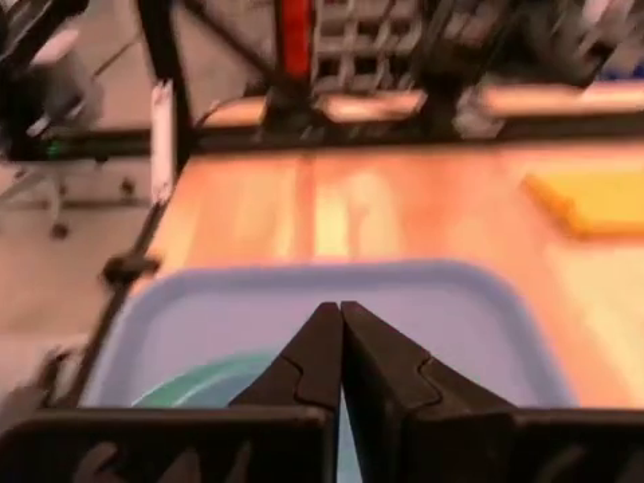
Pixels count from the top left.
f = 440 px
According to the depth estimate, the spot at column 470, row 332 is 37.2cm from the camera.
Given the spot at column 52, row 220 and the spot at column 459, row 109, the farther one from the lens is the spot at column 52, row 220.
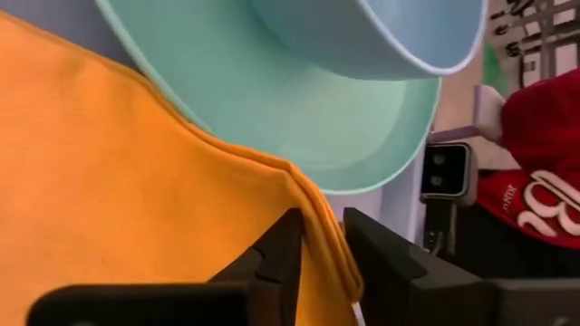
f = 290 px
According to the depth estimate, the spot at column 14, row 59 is 9.8cm from the camera.
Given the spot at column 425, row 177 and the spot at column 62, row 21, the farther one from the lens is the spot at column 425, row 177.
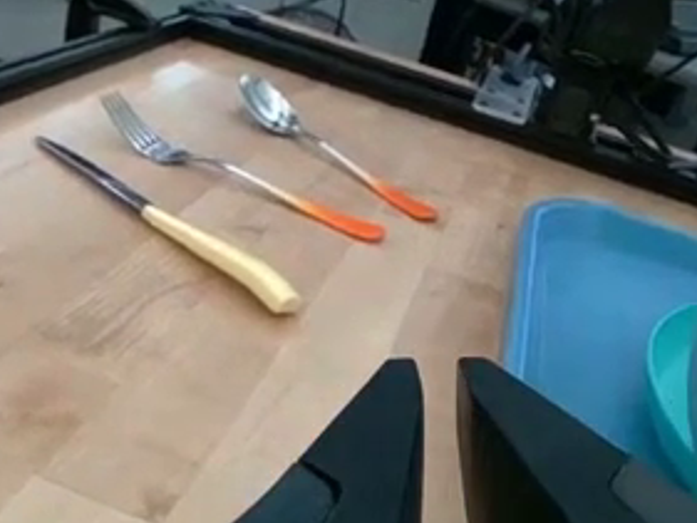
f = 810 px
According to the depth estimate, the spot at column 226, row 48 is 80.2cm from the camera.
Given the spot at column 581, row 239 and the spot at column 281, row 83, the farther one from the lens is the spot at column 281, row 83.
